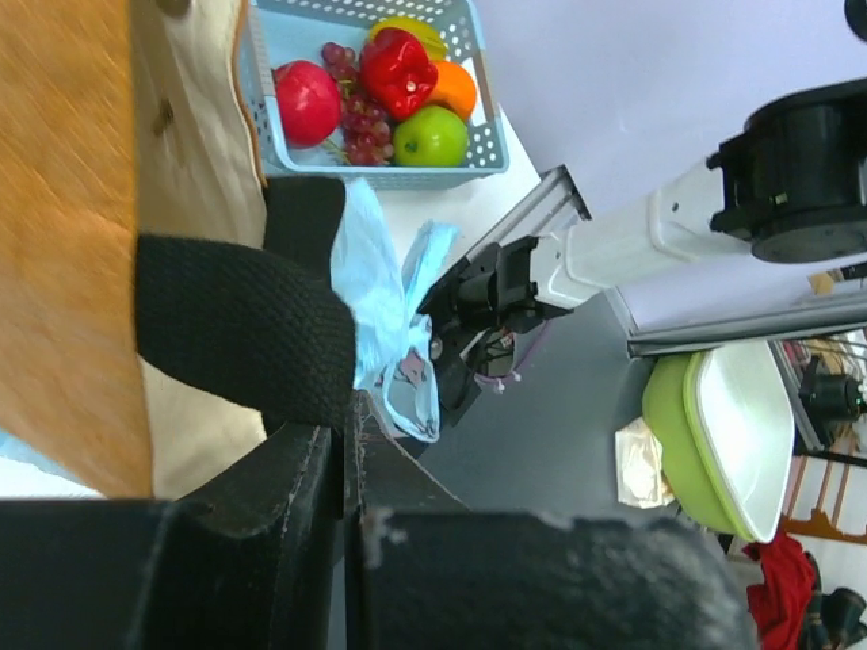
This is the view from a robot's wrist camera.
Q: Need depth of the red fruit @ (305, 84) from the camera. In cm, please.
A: 53.0 centimeters
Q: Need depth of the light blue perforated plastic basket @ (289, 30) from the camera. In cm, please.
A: 60.9 centimeters
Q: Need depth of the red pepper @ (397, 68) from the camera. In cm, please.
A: 57.4 centimeters
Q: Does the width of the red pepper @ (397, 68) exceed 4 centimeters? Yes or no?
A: yes
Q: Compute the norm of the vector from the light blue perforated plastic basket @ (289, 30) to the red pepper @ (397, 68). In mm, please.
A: 129 millimeters
